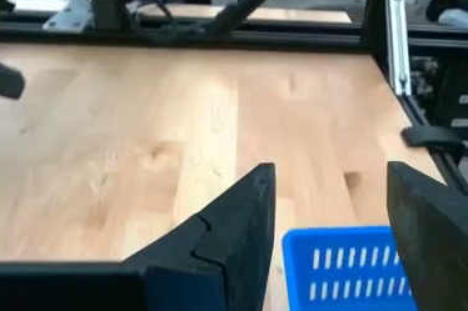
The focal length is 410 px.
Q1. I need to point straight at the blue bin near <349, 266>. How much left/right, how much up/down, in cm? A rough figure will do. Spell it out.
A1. right by two centimetres / down by eleven centimetres

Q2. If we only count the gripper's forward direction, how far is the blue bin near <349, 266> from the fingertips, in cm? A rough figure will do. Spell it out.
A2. nine centimetres

